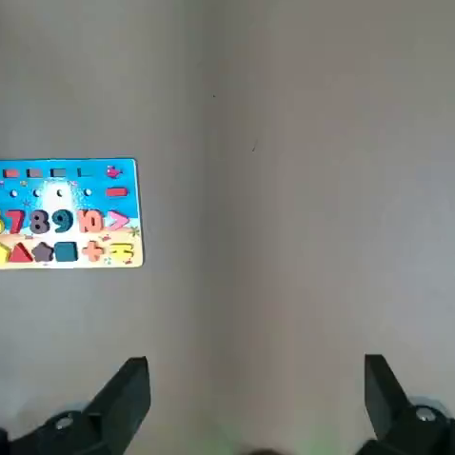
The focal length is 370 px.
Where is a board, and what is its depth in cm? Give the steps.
Location: (47, 214)
Opposite edges: (57, 159), (59, 267)
Size in pixels = sqrt((59 - 57)^2 + (267 - 159)^2) = 108 px
Real size: about 18.1 cm
Distance from the camera = focal length * real size / size in pixels = 370 * 18.1 / 108 = 62.0 cm
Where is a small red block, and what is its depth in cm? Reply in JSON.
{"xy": [19, 255], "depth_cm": 61.5}
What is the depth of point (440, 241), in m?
0.609
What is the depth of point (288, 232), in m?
0.609
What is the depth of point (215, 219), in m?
0.606
